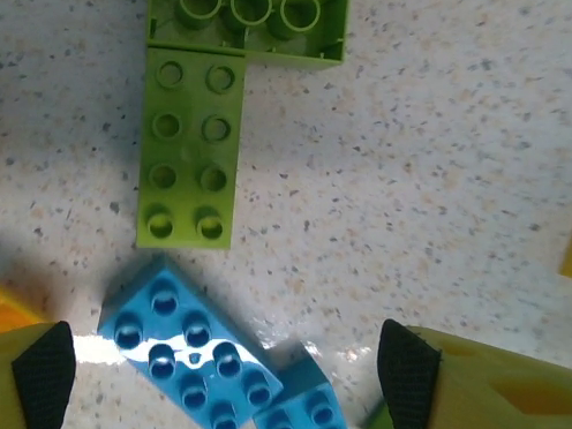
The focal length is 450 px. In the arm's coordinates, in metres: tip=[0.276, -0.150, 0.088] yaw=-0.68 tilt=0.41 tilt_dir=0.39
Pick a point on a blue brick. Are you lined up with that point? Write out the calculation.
Blue brick: at (193, 362)
Where the gripper would land: (186, 251)
Gap right in the picture ≈ 0.000 m
Gap up in the picture ≈ -0.035 m
Picture right, in the arm's axes = (cos(yaw), sin(yaw)) = (cos(-0.68), sin(-0.68)) = (0.778, -0.629)
Picture up, in the arm's axes = (-sin(yaw), cos(yaw)) = (0.629, 0.778)
Move = gap right × picture right + gap up × picture up = 0.000 × (0.778, -0.629) + (-0.035) × (0.629, 0.778) = (-0.022, -0.027) m
New position = tip + move = (0.276, -0.150) + (-0.022, -0.027) = (0.254, -0.177) m
Distance to move = √((-0.022)² + (-0.027)²) = 0.035 m
Lined up (within 0.02 m)? 0.035 ≥ 0.02, so no
